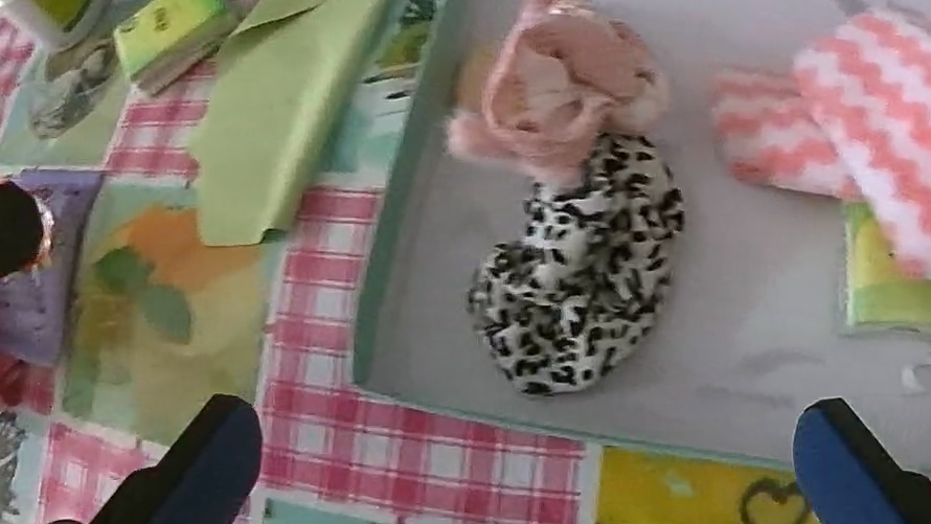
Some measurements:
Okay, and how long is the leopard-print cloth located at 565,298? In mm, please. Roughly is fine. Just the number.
89
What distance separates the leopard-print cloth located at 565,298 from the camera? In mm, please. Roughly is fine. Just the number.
196
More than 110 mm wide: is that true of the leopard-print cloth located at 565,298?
no
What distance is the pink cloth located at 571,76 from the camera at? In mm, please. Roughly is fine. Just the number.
205
